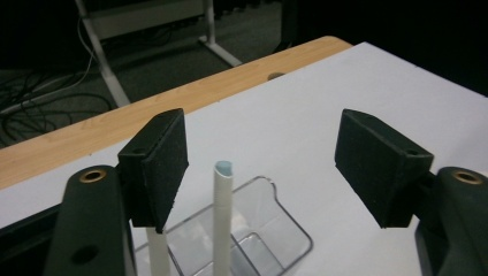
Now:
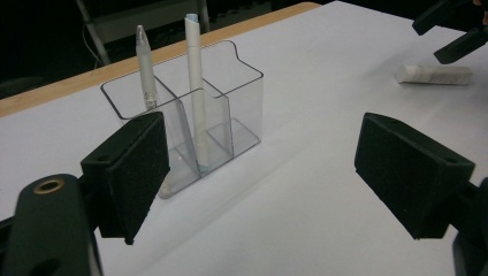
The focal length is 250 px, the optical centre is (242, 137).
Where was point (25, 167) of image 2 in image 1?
out of view
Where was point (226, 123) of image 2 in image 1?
out of view
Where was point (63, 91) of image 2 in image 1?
[47, 153]
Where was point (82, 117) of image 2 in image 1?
hidden
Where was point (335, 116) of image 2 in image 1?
[378, 241]
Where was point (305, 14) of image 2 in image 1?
[332, 59]
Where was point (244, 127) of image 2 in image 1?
out of view
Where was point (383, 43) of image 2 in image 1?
[423, 116]
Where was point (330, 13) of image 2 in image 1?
[359, 61]
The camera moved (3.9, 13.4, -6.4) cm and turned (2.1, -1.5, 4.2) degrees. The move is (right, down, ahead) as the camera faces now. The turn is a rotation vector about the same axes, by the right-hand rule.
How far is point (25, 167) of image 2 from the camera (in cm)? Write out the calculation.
In image 1: out of view, so can't triangulate
Estimated depth ≈ 27.7 cm
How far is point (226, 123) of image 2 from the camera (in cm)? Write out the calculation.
In image 1: out of view, so can't triangulate
Estimated depth ≈ 23.0 cm
